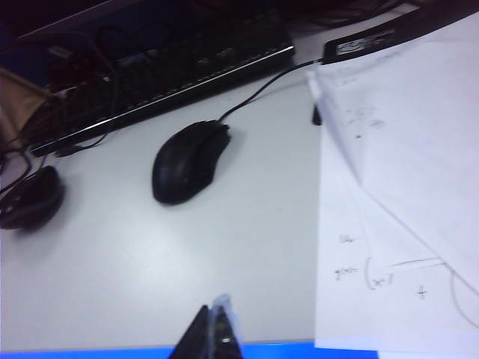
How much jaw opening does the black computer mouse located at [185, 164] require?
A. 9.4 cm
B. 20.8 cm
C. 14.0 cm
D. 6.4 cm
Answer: D
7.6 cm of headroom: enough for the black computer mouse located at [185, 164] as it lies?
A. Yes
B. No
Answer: A
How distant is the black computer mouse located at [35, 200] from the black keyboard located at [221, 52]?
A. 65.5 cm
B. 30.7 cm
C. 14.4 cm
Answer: B
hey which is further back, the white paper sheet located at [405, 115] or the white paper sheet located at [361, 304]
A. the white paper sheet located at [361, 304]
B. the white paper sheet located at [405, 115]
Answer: B
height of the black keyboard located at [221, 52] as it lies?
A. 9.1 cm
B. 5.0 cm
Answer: B
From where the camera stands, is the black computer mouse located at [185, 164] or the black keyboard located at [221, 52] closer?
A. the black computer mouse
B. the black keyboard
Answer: A
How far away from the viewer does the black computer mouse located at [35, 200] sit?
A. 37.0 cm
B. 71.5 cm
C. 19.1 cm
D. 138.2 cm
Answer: A
